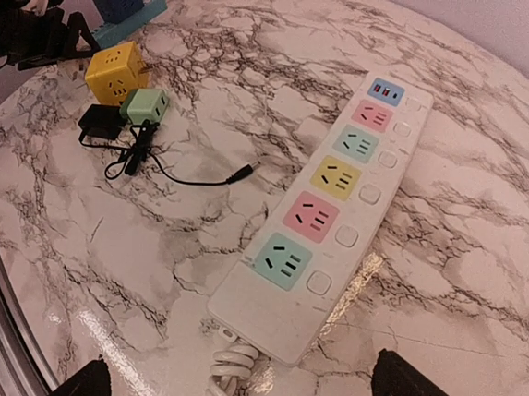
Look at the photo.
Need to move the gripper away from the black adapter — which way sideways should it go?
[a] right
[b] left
[a]
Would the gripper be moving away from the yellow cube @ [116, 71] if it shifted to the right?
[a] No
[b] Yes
[b]
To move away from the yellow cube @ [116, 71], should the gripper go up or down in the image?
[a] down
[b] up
[a]
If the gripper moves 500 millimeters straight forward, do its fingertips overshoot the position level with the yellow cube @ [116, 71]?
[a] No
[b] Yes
[b]
